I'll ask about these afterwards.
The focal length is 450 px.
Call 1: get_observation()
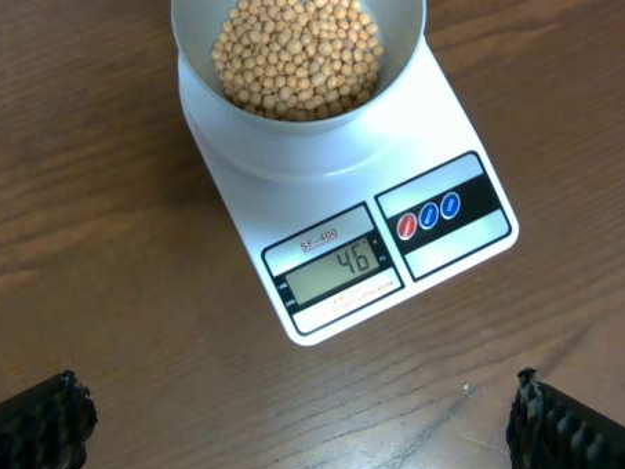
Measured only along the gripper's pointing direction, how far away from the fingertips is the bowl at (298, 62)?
18.8 centimeters ahead.
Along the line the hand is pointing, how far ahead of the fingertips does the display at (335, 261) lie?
The display at (335, 261): 15.8 centimeters.
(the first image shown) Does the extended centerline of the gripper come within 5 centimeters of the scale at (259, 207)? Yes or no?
Yes
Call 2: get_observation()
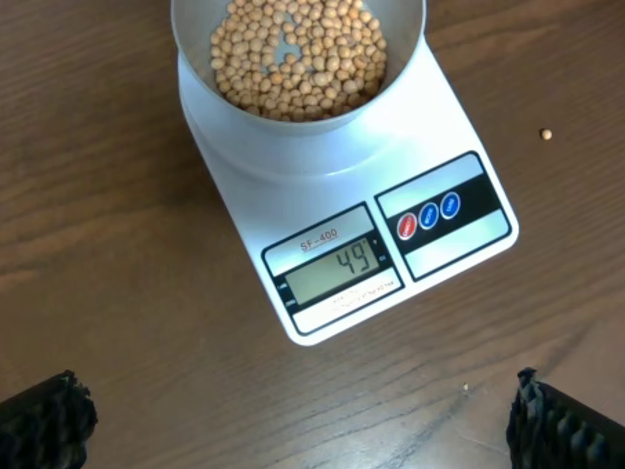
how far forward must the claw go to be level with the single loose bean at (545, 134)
About 22.1 centimeters along the axis.
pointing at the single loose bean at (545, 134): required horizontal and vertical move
15.5 centimeters right and 1.2 centimeters up, then it's aligned.
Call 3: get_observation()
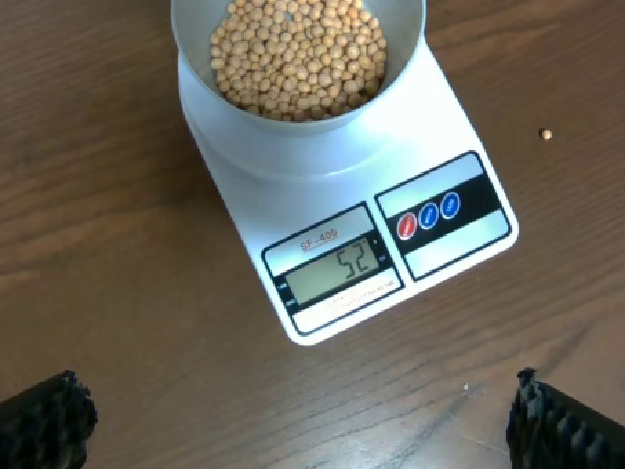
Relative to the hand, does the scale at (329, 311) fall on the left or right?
From what I can see, right.
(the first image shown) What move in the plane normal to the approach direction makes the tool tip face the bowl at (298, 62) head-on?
0.3 centimeters left and 5.6 centimeters up to line up with the bowl at (298, 62).
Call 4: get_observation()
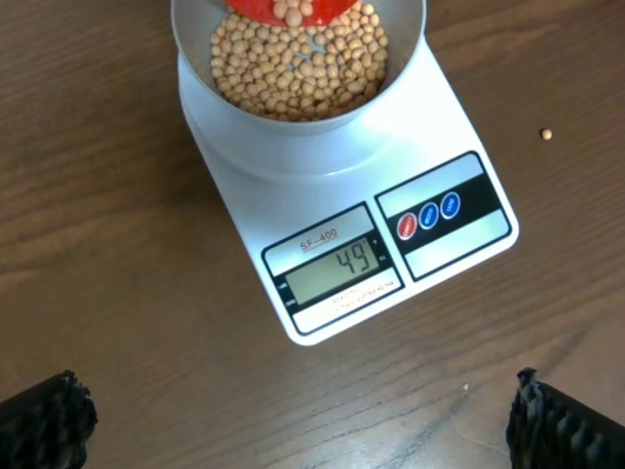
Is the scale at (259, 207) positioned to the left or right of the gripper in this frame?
The scale at (259, 207)? left.
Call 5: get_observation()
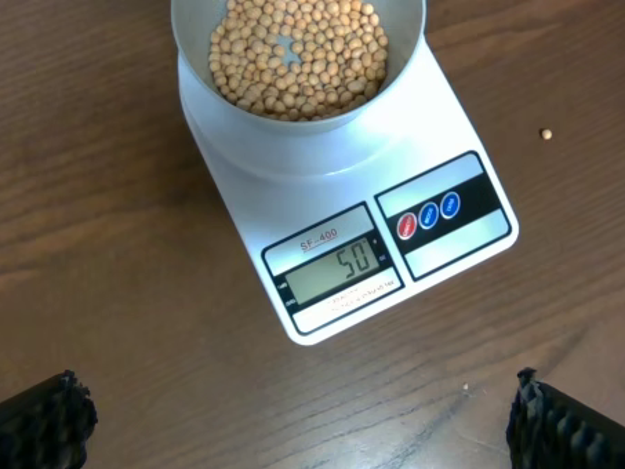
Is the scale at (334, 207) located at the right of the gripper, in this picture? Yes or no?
Yes
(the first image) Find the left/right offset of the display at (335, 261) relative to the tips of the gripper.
Roughly 1.8 centimeters right.
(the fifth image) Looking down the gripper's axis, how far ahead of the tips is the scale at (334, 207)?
It's 17.2 centimeters.
